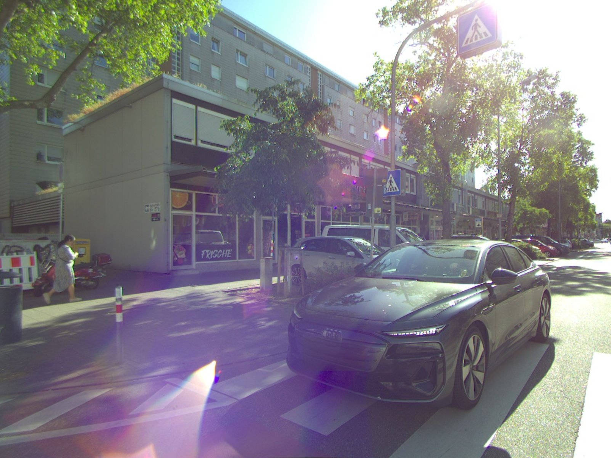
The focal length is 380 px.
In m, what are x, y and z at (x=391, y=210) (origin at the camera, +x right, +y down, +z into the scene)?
(6.48, -1.36, 28.18)

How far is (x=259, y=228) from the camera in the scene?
17.8 meters

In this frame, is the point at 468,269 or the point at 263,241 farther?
the point at 263,241

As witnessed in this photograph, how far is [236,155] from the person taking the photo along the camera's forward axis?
1024 centimetres

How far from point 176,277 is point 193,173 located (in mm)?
3473

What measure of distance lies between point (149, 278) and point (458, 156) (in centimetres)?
1703

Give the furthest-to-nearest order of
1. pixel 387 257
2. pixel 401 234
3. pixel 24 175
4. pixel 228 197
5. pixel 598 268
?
pixel 24 175 → pixel 598 268 → pixel 401 234 → pixel 228 197 → pixel 387 257

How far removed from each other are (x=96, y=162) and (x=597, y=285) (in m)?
19.9

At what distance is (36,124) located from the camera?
2801 centimetres

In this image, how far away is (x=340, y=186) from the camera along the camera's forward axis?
9498 mm

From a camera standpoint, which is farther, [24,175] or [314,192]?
[24,175]

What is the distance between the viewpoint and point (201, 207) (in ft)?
50.2

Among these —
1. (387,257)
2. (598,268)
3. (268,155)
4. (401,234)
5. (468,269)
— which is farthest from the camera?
(598,268)

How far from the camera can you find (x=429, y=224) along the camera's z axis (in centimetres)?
3407

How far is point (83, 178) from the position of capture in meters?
18.5

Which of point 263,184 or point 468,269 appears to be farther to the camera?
point 263,184

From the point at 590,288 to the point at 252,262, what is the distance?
12.6 meters

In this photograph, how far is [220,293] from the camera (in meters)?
9.82

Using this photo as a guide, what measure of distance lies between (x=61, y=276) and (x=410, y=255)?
313 inches

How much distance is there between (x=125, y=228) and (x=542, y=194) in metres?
50.0

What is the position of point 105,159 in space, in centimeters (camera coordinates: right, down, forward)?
(-889, -298, 1700)

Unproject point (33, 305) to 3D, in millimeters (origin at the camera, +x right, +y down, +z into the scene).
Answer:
(-5885, 1593, 8269)

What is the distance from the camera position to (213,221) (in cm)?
1974
